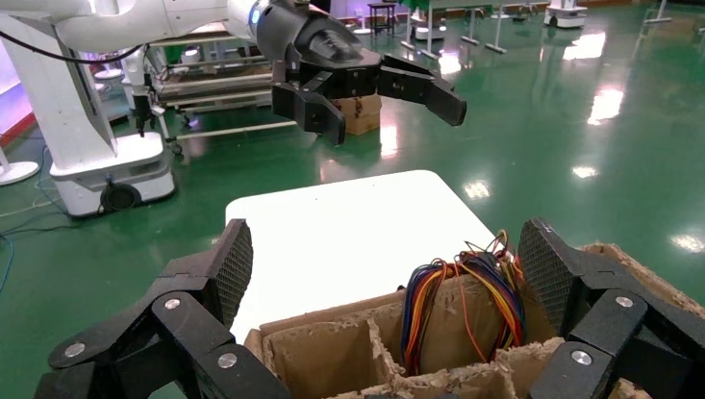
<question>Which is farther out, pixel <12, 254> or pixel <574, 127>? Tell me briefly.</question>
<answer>Probably pixel <574, 127>.</answer>
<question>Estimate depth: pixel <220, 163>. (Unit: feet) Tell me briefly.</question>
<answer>Close to 9.8ft.</answer>
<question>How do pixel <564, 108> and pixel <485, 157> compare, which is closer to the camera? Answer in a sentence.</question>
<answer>Pixel <485, 157> sits closer.</answer>
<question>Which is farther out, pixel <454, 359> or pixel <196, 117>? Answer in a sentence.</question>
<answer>Pixel <196, 117>, it's more distant.</answer>
